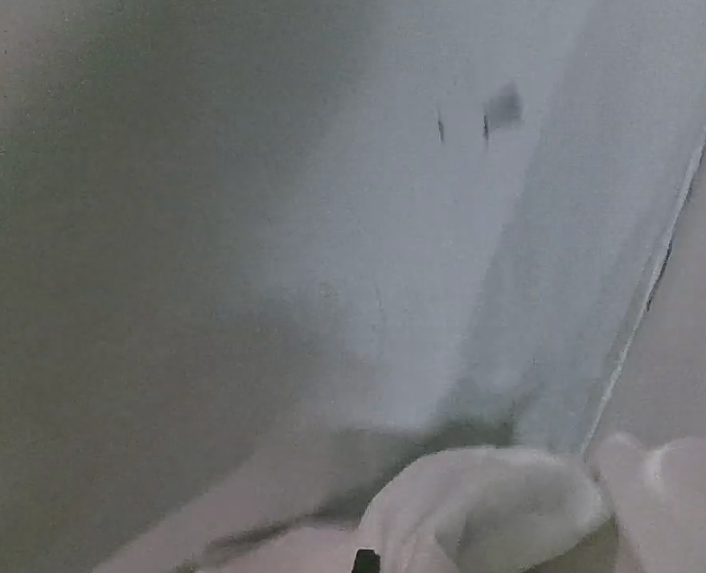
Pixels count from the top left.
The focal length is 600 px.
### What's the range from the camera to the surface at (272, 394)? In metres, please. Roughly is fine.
0.35 m.

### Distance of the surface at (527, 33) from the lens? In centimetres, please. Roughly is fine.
31 cm.

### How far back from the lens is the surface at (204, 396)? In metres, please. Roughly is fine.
0.33 m.

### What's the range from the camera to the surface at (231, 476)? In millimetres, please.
370 mm.

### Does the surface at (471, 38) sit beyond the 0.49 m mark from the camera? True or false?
False.

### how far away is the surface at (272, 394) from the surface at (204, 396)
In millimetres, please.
43 mm.

